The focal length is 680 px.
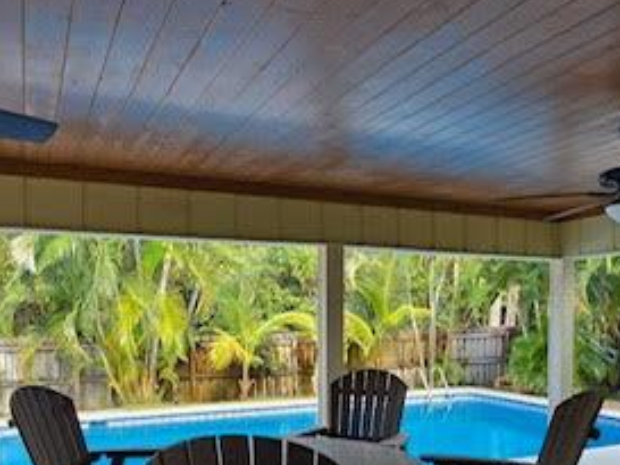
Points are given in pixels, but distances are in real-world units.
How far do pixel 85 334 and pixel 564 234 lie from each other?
21.3ft

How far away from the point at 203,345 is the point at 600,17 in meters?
8.71

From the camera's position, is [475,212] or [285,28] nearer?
[285,28]

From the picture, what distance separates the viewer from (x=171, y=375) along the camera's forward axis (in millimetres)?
9810

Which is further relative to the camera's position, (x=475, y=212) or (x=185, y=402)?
(x=185, y=402)

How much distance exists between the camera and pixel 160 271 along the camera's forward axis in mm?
9506

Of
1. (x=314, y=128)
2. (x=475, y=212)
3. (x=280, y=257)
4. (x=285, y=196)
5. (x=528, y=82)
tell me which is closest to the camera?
(x=528, y=82)

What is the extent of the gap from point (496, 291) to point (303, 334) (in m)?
3.08

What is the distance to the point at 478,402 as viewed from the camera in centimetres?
1057

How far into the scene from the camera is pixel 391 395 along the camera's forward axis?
12.9ft

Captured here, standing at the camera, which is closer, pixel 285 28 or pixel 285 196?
pixel 285 28

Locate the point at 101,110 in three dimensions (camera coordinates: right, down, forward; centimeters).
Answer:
(-86, -48, 289)

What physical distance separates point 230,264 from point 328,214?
5.46m

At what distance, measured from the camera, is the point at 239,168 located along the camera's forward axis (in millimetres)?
3946

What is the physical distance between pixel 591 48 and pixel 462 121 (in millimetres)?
826

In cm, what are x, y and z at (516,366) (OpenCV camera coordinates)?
(325, 215, 1064)

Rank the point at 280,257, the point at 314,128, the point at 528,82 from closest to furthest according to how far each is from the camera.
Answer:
the point at 528,82 → the point at 314,128 → the point at 280,257

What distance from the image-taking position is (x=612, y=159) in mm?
3878

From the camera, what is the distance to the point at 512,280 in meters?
10.6

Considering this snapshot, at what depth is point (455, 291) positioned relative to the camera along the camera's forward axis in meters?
11.0

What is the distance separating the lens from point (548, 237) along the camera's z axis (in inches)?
225

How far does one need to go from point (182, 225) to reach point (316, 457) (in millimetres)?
2680

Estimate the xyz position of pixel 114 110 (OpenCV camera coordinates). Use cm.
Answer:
(-80, -48, 289)
